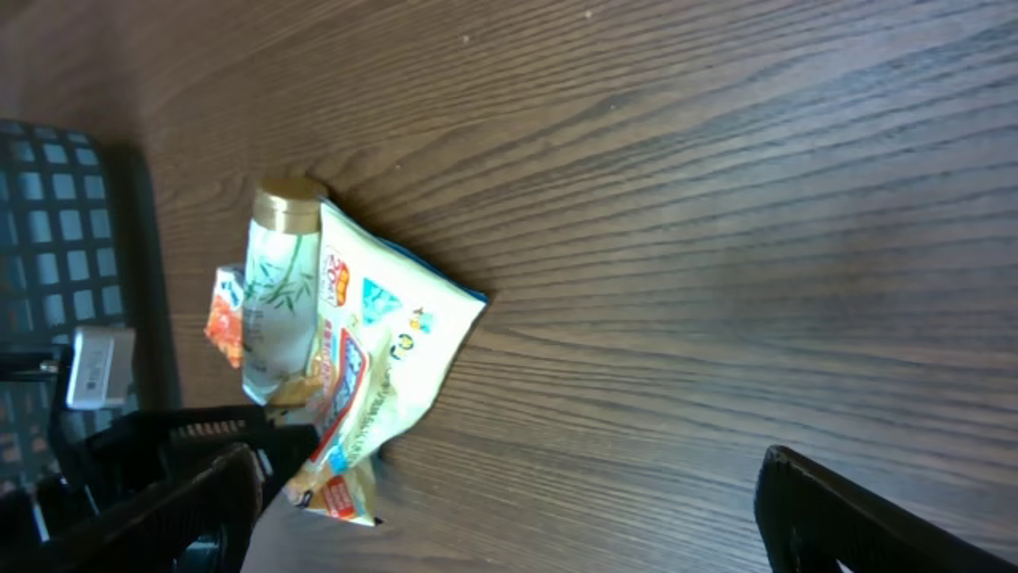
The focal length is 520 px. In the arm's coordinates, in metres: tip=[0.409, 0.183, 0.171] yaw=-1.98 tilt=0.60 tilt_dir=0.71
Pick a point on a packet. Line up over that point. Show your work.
Packet: at (384, 358)
Spot straight below the gripper: (703, 301)
Gap right in the image ≈ -0.179 m
Gap up in the image ≈ -0.052 m
Image right, in the arm's axes = (cos(yaw), sin(yaw)) = (cos(-1.98), sin(-1.98)) = (-0.398, -0.917)
Image up, in the arm's axes = (-sin(yaw), cos(yaw)) = (0.917, -0.398)
Move = gap right · image right + gap up · image up = -0.179 · (-0.398, -0.917) + (-0.052) · (0.917, -0.398) = (0.024, 0.185) m
Target = tip + move = (0.409, 0.183) + (0.024, 0.185) = (0.433, 0.368) m
Length of the move = √(0.024² + 0.185²) = 0.187 m
Lined up to begin with (within 0.02 m)? 0.187 ≥ 0.02, so no
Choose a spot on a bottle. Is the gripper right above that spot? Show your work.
Bottle: at (283, 277)
Spot straight below the gripper: (703, 301)
Gap right in the image ≈ -0.274 m
Gap up in the image ≈ -0.009 m, after correcting for the viewing angle (in raw pixels, the point is above the landing spot)
Image right, in the arm's axes = (cos(yaw), sin(yaw)) = (cos(-1.98), sin(-1.98)) = (-0.398, -0.917)
Image up, in the arm's axes = (-sin(yaw), cos(yaw)) = (0.917, -0.398)
Move = gap right · image right + gap up · image up = -0.274 · (-0.398, -0.917) + (-0.009) · (0.917, -0.398) = (0.101, 0.255) m
Target = tip + move = (0.409, 0.183) + (0.101, 0.255) = (0.510, 0.438) m
Length of the move = √(0.101² + 0.255²) = 0.274 m
Lined up (within 0.02 m)? 0.274 ≥ 0.02, so no
